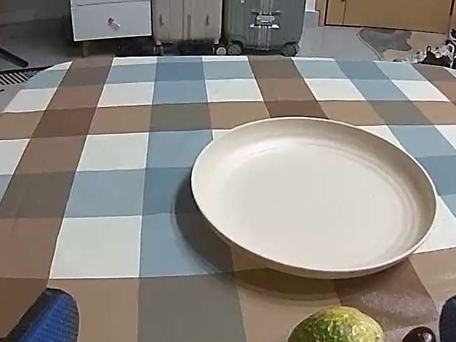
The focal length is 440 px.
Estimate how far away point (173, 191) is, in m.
0.37
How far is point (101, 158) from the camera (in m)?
0.40
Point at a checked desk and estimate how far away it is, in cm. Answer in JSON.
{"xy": [128, 232], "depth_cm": 32.2}
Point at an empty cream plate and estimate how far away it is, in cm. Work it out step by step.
Position in the image: (314, 198)
Edges: (196, 161), (428, 231)
Span in the image = sqrt((428 - 196)^2 + (231 - 161)^2) = 242 px
Real span ≈ 19.7 cm
Distance from the camera = focal length * real span / span in the image = 440 * 19.7 / 242 = 35.8 cm
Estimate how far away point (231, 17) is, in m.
1.78
